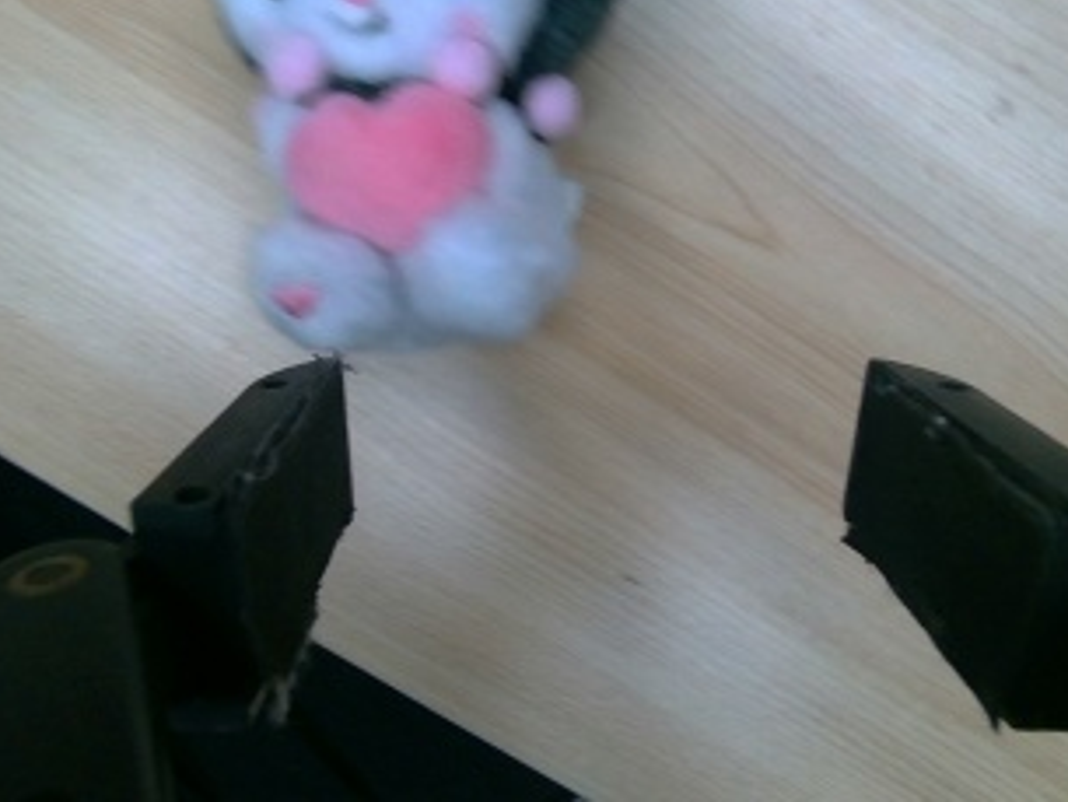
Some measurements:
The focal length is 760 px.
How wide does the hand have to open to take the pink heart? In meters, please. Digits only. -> 0.026
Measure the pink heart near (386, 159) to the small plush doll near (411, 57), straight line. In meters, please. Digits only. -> 0.018
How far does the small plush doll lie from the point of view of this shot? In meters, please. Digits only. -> 0.115
